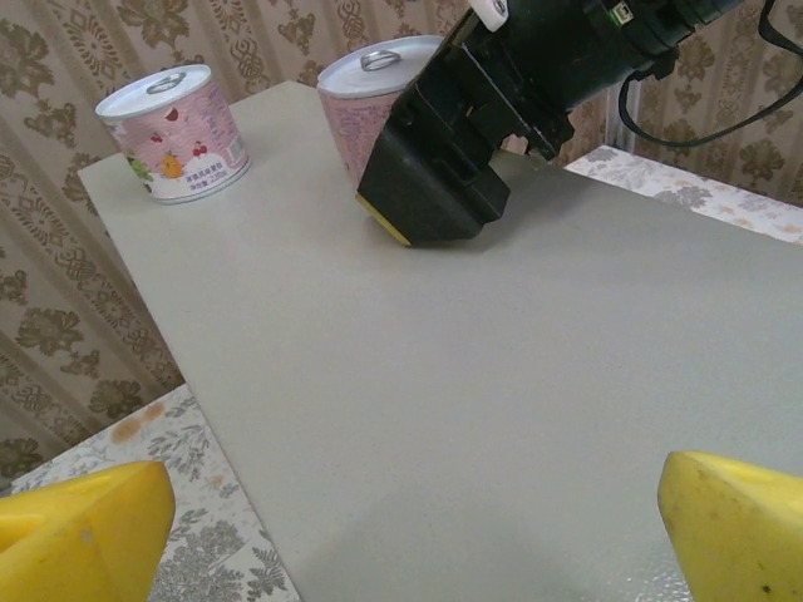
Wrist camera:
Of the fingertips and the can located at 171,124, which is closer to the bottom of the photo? The fingertips.
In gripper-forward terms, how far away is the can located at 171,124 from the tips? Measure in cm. 23.7 centimetres.
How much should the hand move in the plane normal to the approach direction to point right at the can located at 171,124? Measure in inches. Left: 5.6 inches and up: 1.6 inches.
